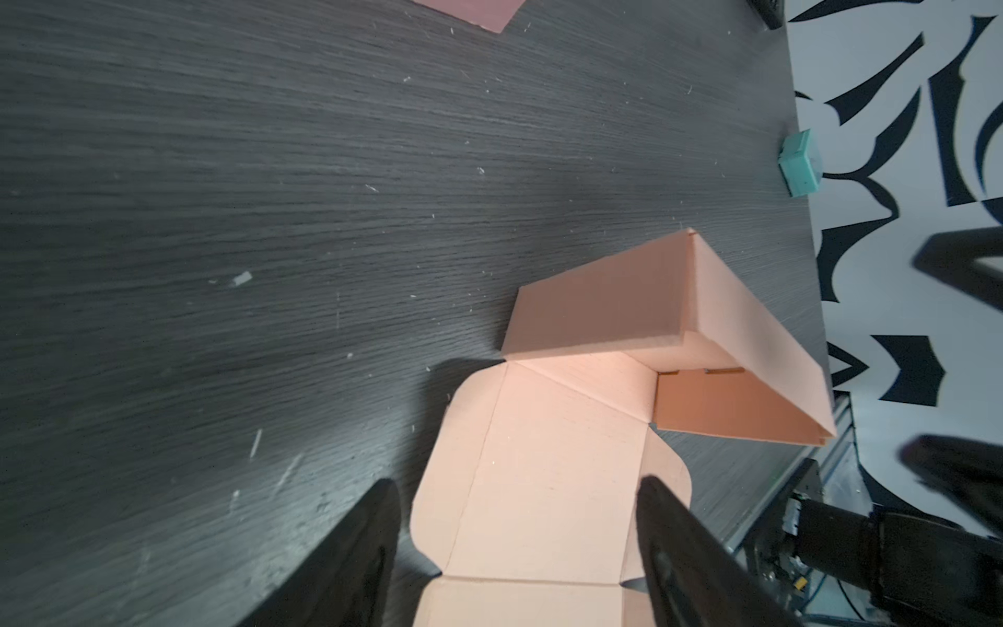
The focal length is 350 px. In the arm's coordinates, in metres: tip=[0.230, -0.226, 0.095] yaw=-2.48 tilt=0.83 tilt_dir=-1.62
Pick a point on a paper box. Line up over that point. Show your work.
Paper box: at (656, 305)
Going straight down, the gripper lands at: (403, 438)
Gap right in the image: about 0.055 m
Gap up in the image: about 0.052 m
Image right, in the arm's axes = (cos(yaw), sin(yaw)) = (cos(-2.48), sin(-2.48)) = (-0.789, -0.614)
Image up, in the arm's axes = (-sin(yaw), cos(yaw)) = (0.614, -0.789)
Move = gap right * image right + gap up * image up = 0.055 * (-0.789, -0.614) + 0.052 * (0.614, -0.789) = (-0.011, -0.075) m
Target = tip + move = (0.230, -0.226) + (-0.011, -0.075) = (0.219, -0.301) m
Distance to move = sqrt((-0.011)^2 + (-0.075)^2) = 0.076 m
Lined up before the move (within 0.02 m)? 0.076 >= 0.02, so no
